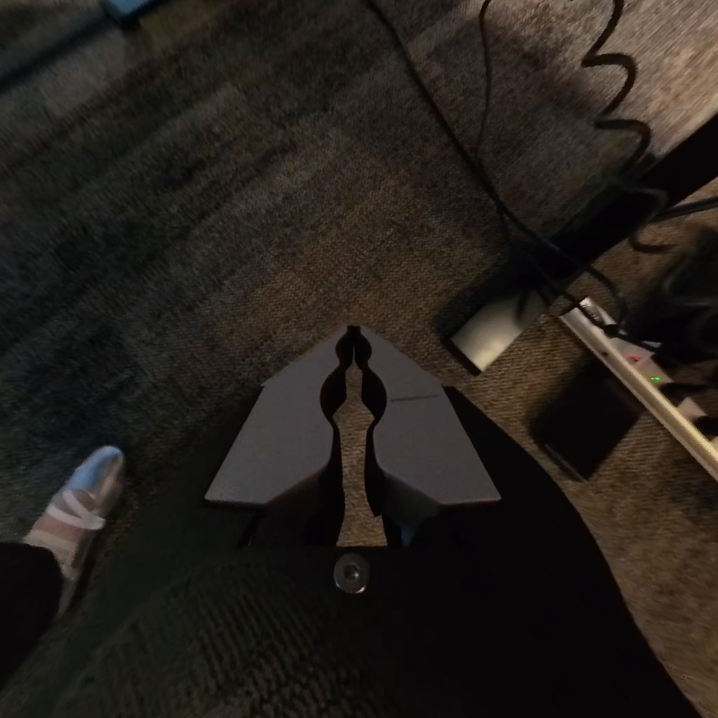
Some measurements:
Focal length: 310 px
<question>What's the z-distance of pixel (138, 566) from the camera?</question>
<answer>approximately 0.055 m</answer>
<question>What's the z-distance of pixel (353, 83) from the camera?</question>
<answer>approximately 0.667 m</answer>
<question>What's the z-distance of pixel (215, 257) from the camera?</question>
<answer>approximately 0.584 m</answer>
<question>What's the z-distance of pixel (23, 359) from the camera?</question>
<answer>approximately 0.543 m</answer>
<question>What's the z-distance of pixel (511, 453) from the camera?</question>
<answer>approximately 0.075 m</answer>
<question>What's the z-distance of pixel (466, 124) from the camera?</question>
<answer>approximately 0.646 m</answer>
